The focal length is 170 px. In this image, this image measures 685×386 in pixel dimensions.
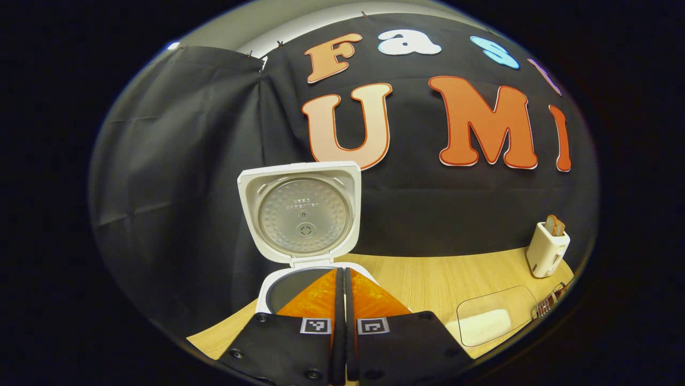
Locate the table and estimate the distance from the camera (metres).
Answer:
(428, 279), 0.474 metres

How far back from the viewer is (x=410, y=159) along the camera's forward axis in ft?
1.520

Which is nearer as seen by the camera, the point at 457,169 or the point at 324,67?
the point at 457,169

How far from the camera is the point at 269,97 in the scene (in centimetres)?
69.6

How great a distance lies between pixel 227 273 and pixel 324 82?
0.971 meters

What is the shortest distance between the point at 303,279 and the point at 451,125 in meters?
0.585

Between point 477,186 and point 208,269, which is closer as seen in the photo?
point 477,186

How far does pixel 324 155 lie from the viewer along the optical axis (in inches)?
23.54

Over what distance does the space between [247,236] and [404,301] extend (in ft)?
2.174

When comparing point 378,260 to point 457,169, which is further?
point 378,260

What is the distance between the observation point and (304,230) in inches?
14.46

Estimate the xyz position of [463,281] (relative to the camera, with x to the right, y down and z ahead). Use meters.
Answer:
(0.401, 0.315, 0.398)

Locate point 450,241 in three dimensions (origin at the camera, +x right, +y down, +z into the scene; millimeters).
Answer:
(388, 179, 509)

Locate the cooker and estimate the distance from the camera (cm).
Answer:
(278, 292), 27.8 cm

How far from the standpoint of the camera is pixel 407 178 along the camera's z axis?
0.487 m

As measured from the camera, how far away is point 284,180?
31.2cm

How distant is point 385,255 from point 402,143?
0.486 metres

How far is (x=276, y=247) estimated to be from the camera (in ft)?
1.179

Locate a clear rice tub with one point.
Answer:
[495, 316]

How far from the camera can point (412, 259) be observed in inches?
23.88
